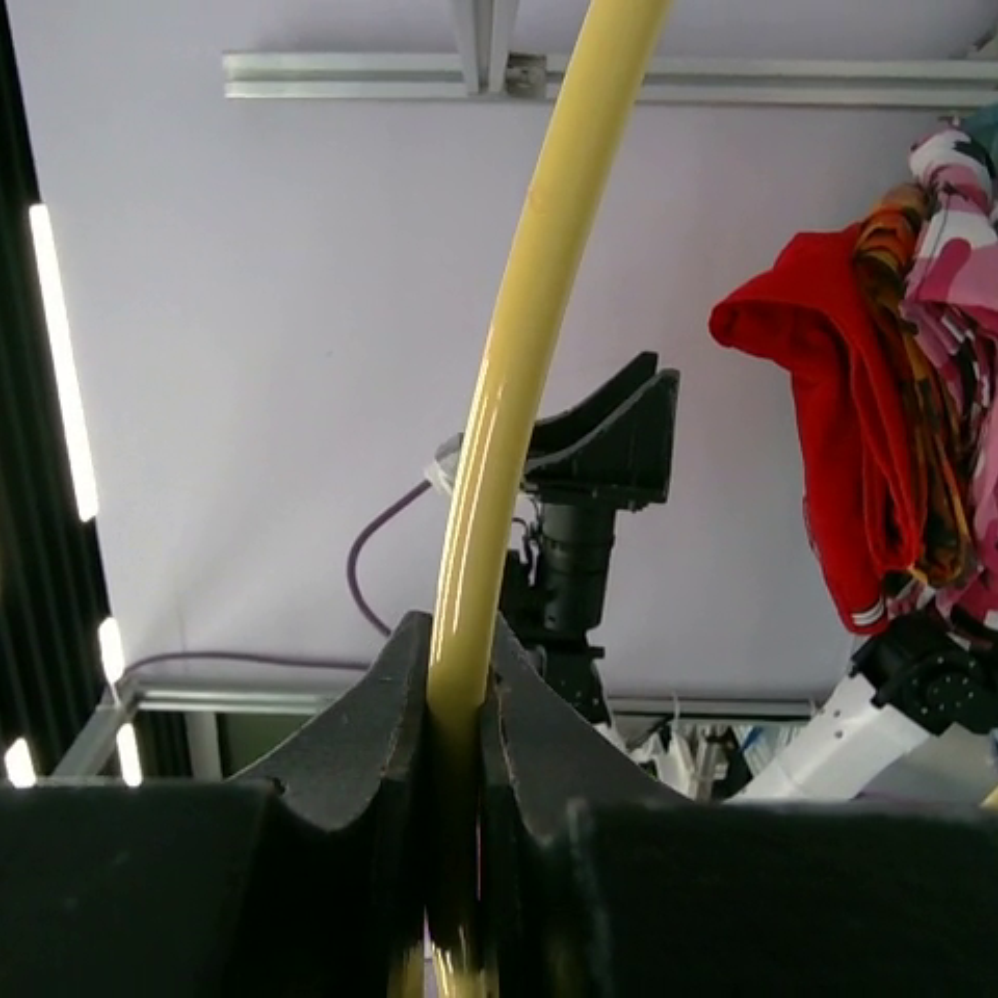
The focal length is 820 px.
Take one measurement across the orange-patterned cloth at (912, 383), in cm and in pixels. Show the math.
Physical span ≈ 28.0 cm
Opposite edges: (884, 195), (942, 584)
Span in pixels = √((942 − 884)² + (584 − 195)²) = 393 px
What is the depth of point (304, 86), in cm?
71.3
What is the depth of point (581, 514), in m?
0.581
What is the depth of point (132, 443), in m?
0.902
